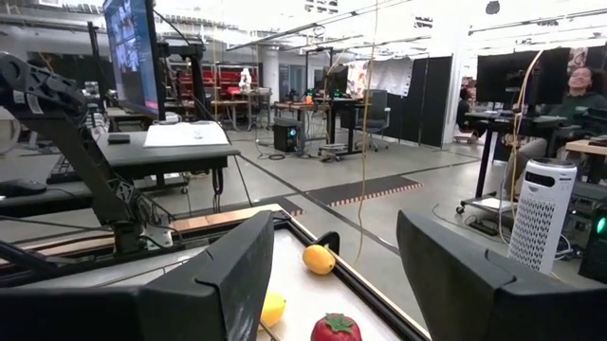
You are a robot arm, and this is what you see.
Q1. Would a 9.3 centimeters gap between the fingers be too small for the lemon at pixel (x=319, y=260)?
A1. no

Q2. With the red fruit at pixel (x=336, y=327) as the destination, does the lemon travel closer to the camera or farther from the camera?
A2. closer

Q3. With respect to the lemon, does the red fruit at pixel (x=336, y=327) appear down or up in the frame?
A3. down

